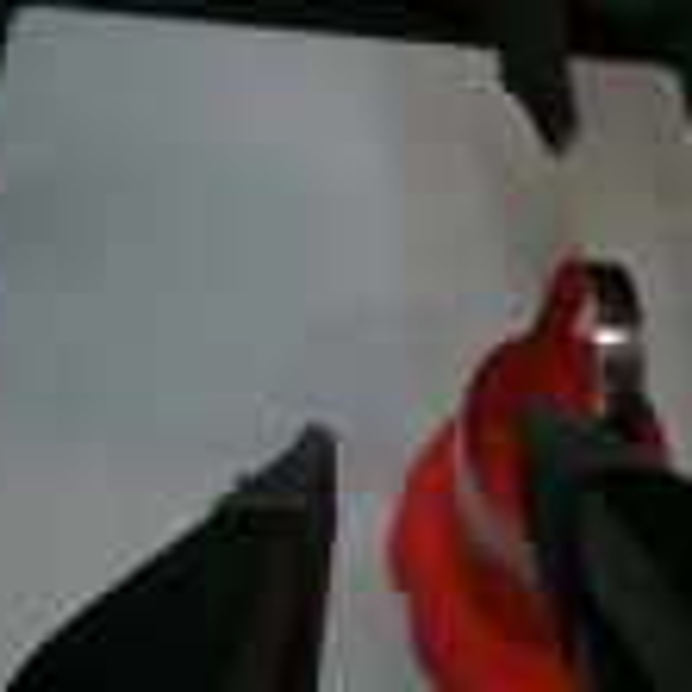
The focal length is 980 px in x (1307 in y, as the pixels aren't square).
Operator: Give an estimate of the distance between the surface at (483,395) and the surface at (84,495). I need it in cm.
Robot: 11 cm
Operator: Of the surface at (483,395) and the surface at (296,240), which sits deeper in the scene?
Robot: The surface at (296,240)
Operator: The surface at (352,121) — depth? I need it in cm.
Robot: 37 cm
Operator: Between the surface at (582,614) and the surface at (77,433), which is nearer the lens?
Robot: The surface at (582,614)
Operator: From this vantage point, how far off is the surface at (84,495)? I need it in cm.
Robot: 28 cm
Operator: Looking at this photo, what's the depth of the surface at (395,208)? I need it in cm.
Robot: 35 cm
